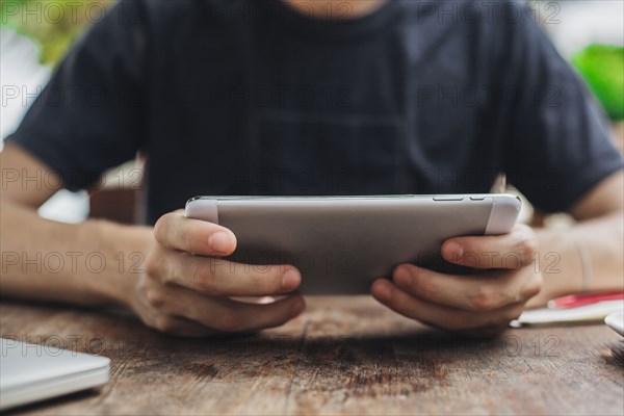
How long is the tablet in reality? About 7.6 inches.
